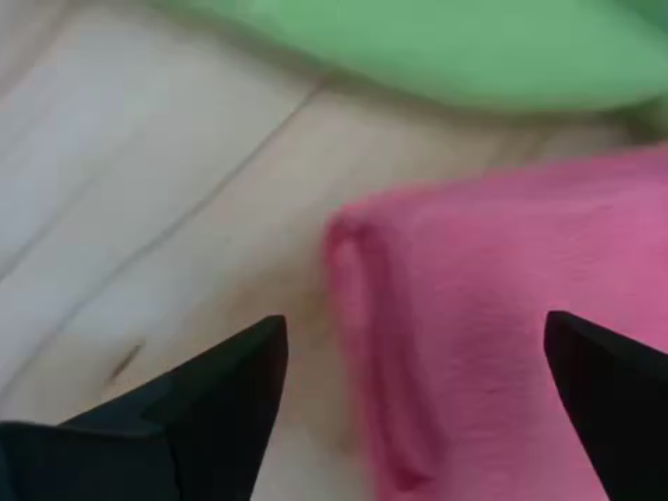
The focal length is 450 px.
Suppose the planner mirrors the frame horizontally. Which side, right or left, holds the pink towel at pixel (601,238)?

left

Turning the camera which way, right or left, would succeed in moving the green towel at pixel (667,60) toward the centre of the frame?

right

If this image were displayed normally, would the part of the green towel at pixel (667,60) show up on the left or right half?

right

